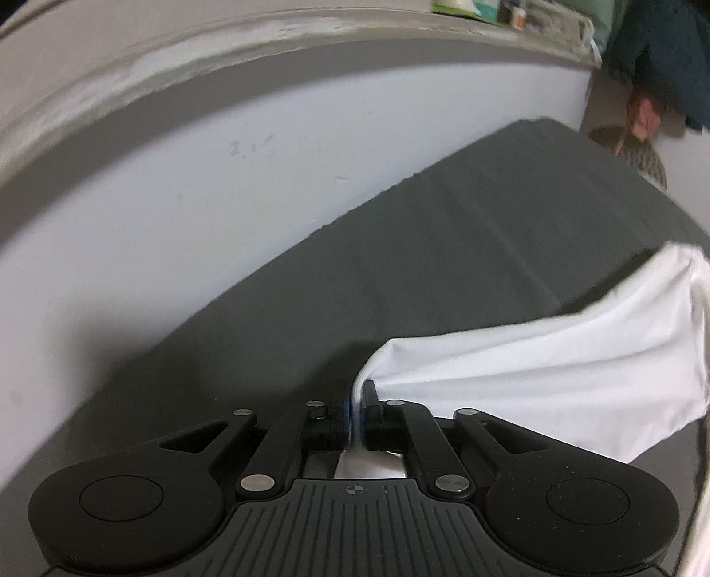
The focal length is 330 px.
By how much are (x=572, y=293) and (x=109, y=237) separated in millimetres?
272

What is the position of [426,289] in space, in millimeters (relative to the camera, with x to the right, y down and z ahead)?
(40, -14, 187)

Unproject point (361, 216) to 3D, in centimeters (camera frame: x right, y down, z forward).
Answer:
(0.4, -6.5, 22.1)

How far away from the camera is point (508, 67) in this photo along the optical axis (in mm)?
279

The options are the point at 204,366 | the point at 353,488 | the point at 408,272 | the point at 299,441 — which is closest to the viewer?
the point at 353,488

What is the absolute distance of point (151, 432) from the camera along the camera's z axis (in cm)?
13.2

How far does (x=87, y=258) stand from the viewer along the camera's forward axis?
12.3 cm

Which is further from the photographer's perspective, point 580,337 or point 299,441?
point 580,337

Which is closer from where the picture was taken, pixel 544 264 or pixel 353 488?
pixel 353 488

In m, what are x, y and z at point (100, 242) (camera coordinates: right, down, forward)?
(-0.121, -0.034, 0.125)

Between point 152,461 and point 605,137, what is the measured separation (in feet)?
6.063

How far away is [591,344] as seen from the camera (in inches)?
6.75

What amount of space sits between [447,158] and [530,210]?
0.294 ft

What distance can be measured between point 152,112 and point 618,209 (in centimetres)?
40.8

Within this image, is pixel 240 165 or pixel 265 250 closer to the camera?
pixel 240 165

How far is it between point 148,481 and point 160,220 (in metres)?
0.133

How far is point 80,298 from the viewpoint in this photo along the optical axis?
5.13 inches

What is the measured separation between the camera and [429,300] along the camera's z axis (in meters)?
0.182

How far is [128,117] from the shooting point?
0.102 meters

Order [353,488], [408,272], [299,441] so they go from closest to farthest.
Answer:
[353,488] → [299,441] → [408,272]

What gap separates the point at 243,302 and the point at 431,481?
5.53 inches

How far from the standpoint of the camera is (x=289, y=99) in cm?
15.2

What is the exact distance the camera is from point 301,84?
0.493 feet
